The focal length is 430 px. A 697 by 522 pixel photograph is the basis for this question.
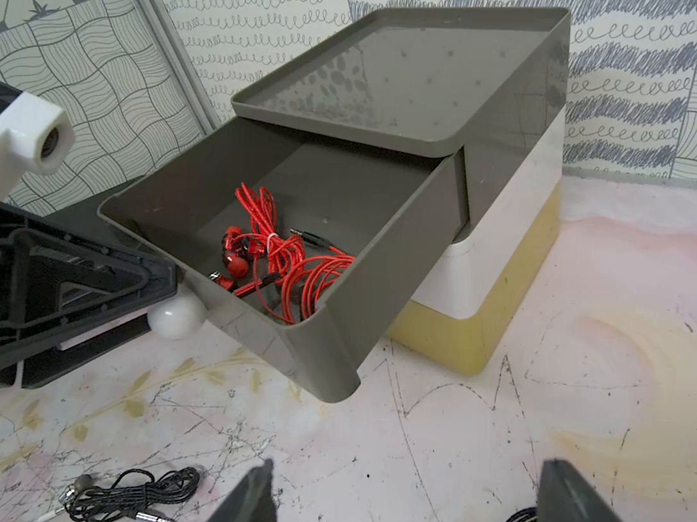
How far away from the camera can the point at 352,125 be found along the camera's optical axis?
10.38 inches

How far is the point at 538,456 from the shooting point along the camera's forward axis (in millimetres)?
306

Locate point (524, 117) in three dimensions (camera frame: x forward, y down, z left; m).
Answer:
(0.287, -0.095, -0.126)

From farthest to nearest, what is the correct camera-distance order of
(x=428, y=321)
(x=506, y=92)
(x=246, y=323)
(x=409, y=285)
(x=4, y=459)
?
(x=4, y=459) → (x=428, y=321) → (x=506, y=92) → (x=409, y=285) → (x=246, y=323)

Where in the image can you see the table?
(660,397)

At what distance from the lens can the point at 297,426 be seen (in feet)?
1.262

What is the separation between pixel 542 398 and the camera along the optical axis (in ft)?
1.093

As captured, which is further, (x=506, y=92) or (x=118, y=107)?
(x=118, y=107)

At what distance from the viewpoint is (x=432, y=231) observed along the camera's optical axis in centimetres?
23.8

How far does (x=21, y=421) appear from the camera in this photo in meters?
0.482

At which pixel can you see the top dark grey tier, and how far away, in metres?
(381,262), 0.208 metres

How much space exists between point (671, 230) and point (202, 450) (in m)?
0.489

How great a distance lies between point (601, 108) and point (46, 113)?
0.518m

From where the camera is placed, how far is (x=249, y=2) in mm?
662

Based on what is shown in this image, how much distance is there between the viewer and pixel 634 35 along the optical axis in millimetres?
406

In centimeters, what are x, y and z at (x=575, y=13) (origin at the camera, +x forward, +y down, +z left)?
(42.5, -24.9, -24.6)

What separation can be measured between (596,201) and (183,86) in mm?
751

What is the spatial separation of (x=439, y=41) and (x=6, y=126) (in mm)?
296
